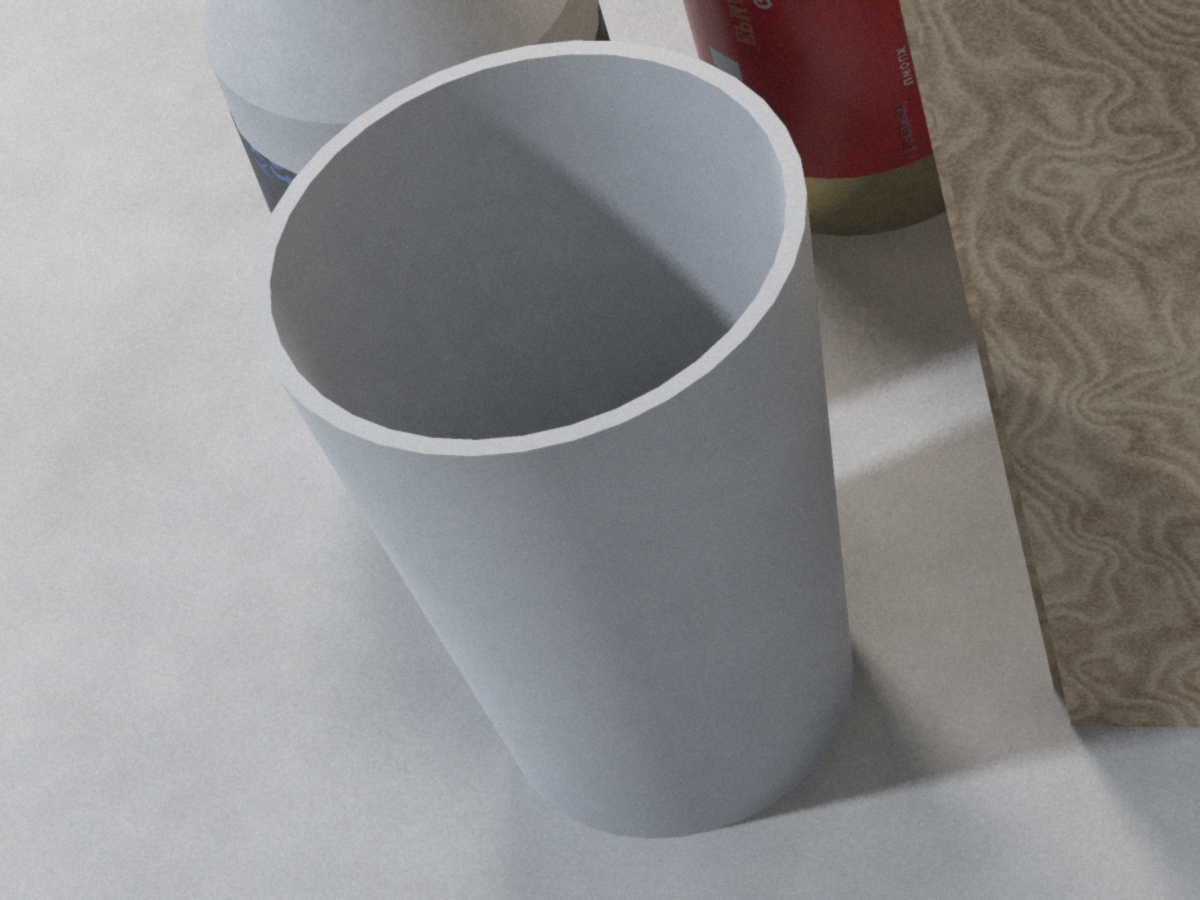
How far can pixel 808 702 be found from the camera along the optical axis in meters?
0.63

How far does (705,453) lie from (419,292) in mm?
76

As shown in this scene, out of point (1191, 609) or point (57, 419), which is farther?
point (57, 419)

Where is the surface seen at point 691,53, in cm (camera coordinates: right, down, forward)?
(1.8, -7.7, 76.3)

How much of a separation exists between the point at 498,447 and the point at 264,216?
0.22 meters

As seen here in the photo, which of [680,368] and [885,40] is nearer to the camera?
[680,368]

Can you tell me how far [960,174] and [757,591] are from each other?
0.08 meters

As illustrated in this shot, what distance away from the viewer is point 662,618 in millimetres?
589

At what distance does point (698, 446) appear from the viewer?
1.848 ft

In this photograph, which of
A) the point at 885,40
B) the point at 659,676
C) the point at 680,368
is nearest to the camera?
the point at 659,676

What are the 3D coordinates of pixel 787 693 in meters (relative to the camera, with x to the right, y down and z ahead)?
(0.030, 0.038, 0.622)

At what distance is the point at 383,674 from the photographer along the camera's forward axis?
67.7 centimetres

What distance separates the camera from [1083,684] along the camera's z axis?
0.63 meters

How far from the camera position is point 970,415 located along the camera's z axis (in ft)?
2.25

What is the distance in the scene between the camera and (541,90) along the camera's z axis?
0.61 metres

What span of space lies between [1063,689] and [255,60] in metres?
0.16

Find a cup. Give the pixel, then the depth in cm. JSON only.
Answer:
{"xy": [559, 305], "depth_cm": 63.7}

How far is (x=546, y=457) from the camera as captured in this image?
553mm
